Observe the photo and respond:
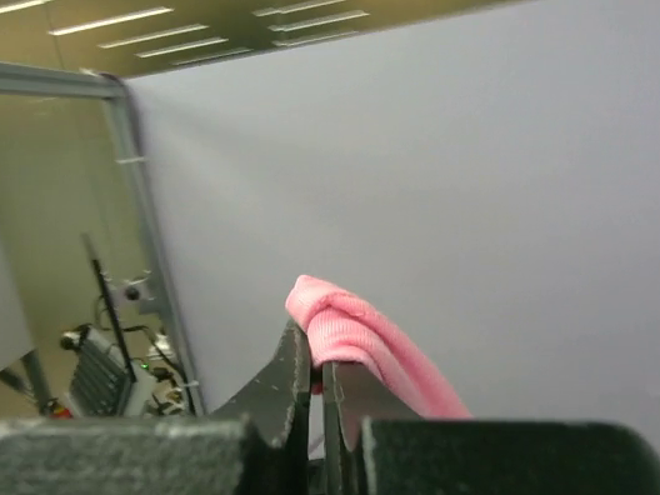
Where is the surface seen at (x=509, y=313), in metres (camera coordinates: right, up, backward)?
(0.308, -0.113, -0.841)

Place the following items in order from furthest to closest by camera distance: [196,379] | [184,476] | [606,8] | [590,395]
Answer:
1. [196,379]
2. [590,395]
3. [606,8]
4. [184,476]

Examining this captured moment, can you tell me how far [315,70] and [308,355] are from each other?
732 mm

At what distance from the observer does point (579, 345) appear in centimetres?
83.9

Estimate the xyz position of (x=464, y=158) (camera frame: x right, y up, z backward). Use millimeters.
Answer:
(214, 142, -787)

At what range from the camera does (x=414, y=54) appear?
75.8cm

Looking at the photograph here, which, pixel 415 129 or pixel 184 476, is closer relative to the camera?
pixel 184 476

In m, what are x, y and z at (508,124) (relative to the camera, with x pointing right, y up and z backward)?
(0.276, 0.191, -0.765)

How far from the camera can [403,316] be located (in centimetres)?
87.0

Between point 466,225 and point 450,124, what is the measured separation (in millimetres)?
166

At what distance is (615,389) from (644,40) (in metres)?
0.57

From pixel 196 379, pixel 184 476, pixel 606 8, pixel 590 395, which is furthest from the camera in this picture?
pixel 196 379

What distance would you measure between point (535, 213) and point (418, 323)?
0.27 m

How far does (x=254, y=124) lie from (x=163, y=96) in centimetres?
16.5

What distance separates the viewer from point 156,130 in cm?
84.9

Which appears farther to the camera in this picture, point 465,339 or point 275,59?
point 465,339

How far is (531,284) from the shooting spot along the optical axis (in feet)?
2.70

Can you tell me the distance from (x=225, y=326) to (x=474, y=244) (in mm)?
478

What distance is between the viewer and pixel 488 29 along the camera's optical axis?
73.4 centimetres

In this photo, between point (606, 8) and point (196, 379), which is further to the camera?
point (196, 379)

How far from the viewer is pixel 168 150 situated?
85.5 centimetres

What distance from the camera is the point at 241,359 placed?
93.6 centimetres

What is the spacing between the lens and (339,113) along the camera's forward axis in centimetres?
79.8
